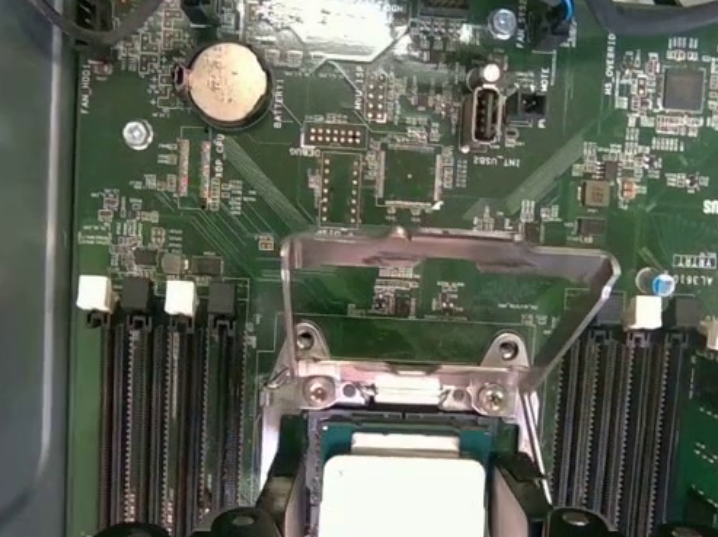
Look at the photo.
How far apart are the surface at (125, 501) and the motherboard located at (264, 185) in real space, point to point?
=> 94 mm.
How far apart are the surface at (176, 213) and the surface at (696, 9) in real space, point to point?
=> 147 mm.
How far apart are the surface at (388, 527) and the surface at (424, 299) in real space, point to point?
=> 60 mm.
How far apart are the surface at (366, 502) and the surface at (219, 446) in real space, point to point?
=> 42 mm.
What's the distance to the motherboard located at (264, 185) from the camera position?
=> 155 mm.
